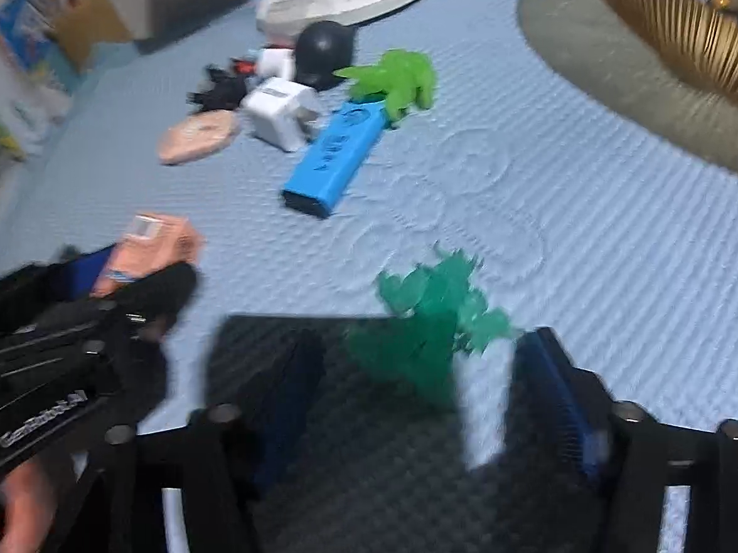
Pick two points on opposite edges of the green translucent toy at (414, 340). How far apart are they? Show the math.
Actual size ≈ 4.8 cm
Endpoints: (378, 380), (471, 279)
Size in pixels = √((471 − 378)² + (380 − 279)²) = 137 px
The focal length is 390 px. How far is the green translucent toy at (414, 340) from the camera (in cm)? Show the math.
Depth = focal length × actual size ÷ size in pixels = 390 × 4.8 ÷ 137 = 13.7 cm
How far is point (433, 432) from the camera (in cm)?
11.6
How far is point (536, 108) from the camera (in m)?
0.182
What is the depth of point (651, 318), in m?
0.122
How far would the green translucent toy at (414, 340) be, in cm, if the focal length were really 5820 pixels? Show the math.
Depth = focal length × actual size ÷ size in pixels = 5820 × 4.8 ÷ 137 = 203.9 cm
